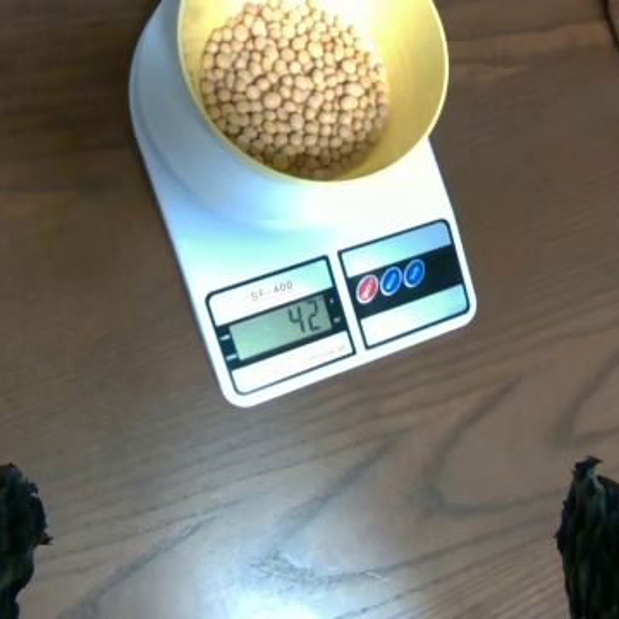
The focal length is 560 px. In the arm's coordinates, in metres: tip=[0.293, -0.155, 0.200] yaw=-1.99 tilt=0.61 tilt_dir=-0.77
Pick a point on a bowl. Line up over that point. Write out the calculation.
Bowl: pixel (406, 49)
Where the gripper would land: (210, 416)
Offset right in the image ~ 0.084 m
Offset up in the image ~ 0.178 m
Image right, in the arm's axes = (cos(yaw), sin(yaw)) = (cos(-1.99), sin(-1.99)) = (-0.407, -0.913)
Image up, in the arm's axes = (-sin(yaw), cos(yaw)) = (0.913, -0.407)
Move = offset right * image right + offset up * image up = 0.084 * (-0.407, -0.913) + 0.178 * (0.913, -0.407) = (0.128, -0.149) m
Goal = tip + move = (0.293, -0.155) + (0.128, -0.149) = (0.421, -0.304) m
Length of the move = sqrt(0.128**2 + (-0.149)**2) = 0.196 m
Lined up to begin with (within 0.02 m)? 0.196 >= 0.02, so no
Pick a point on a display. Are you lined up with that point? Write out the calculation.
Display: pixel (291, 324)
Where the gripper would land: (210, 416)
Offset right in the image ~ 0.039 m
Offset up in the image ~ 0.048 m
Image right, in the arm's axes = (cos(yaw), sin(yaw)) = (cos(-1.99), sin(-1.99)) = (-0.407, -0.913)
Image up, in the arm's axes = (-sin(yaw), cos(yaw)) = (0.913, -0.407)
Move = offset right * image right + offset up * image up = 0.039 * (-0.407, -0.913) + 0.048 * (0.913, -0.407) = (0.028, -0.055) m
Goal = tip + move = (0.293, -0.155) + (0.028, -0.055) = (0.321, -0.210) m
Length of the move = sqrt(0.028**2 + (-0.055)**2) = 0.062 m
Lined up (within 0.02 m)? 0.062 >= 0.02, so no
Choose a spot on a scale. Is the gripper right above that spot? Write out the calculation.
Scale: pixel (325, 272)
Where the gripper would land: (210, 416)
Offset right in the image ~ 0.056 m
Offset up in the image ~ 0.075 m
Image right, in the arm's axes = (cos(yaw), sin(yaw)) = (cos(-1.99), sin(-1.99)) = (-0.407, -0.913)
Image up, in the arm's axes = (-sin(yaw), cos(yaw)) = (0.913, -0.407)
Move = offset right * image right + offset up * image up = 0.056 * (-0.407, -0.913) + 0.075 * (0.913, -0.407) = (0.046, -0.082) m
Goal = tip + move = (0.293, -0.155) + (0.046, -0.082) = (0.339, -0.237) m
Length of the move = sqrt(0.046**2 + (-0.082)**2) = 0.094 m
Lined up (within 0.02 m)? 0.094 >= 0.02, so no
